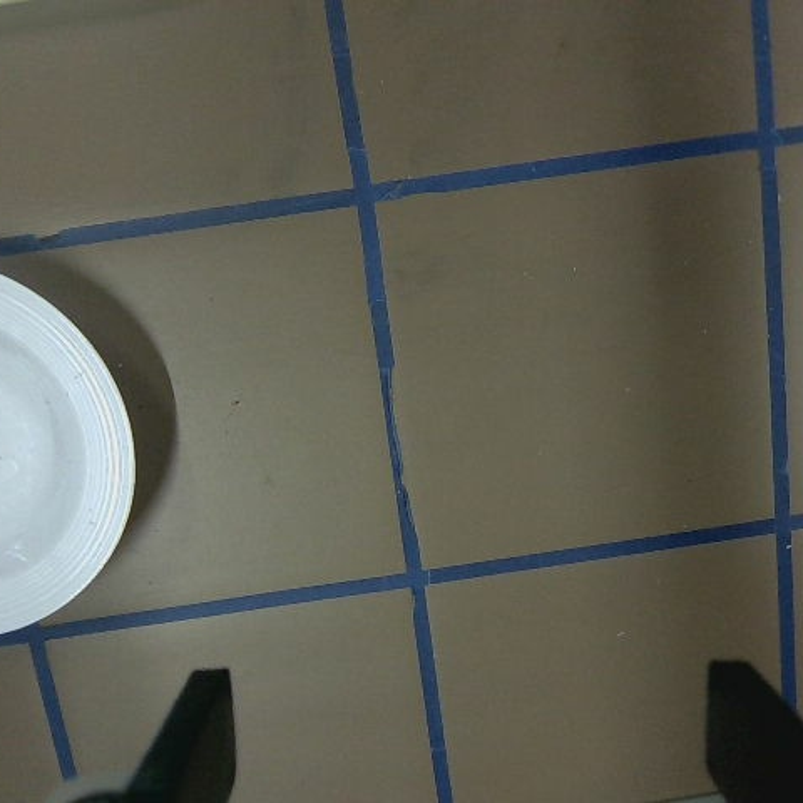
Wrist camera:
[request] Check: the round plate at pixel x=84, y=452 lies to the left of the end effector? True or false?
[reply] true
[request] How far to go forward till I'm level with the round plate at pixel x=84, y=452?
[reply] 288 mm or so.
